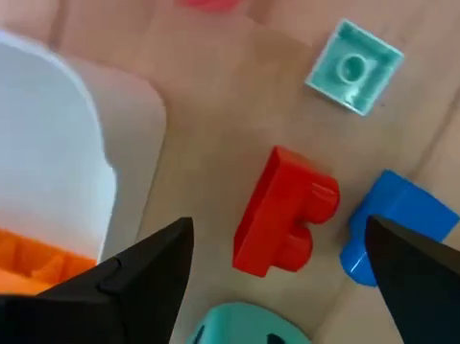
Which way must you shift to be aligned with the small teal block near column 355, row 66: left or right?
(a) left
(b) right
(b)
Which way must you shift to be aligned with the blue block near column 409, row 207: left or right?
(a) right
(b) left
(a)
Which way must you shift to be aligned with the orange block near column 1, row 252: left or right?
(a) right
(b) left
(b)
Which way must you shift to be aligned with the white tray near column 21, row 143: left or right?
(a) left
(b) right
(a)
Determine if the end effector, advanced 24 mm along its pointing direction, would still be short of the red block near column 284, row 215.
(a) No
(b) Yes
(b)
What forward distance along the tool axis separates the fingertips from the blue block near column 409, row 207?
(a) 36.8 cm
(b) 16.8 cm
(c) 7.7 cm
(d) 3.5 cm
(d)
